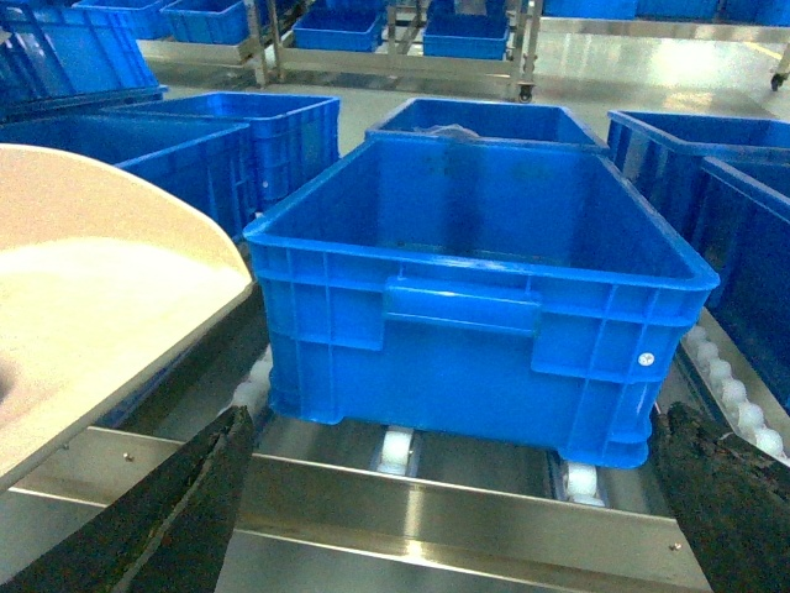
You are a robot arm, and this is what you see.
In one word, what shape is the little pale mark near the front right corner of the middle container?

Round

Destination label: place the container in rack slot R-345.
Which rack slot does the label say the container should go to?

The container should go to rack slot R-345.

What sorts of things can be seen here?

Blue crates, metal rails, white rollers, a cream curved panel

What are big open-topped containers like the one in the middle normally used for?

Holding and moving goods

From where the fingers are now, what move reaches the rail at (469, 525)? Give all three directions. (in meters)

0.036 m right, 0.246 m down, 0.154 m forward.

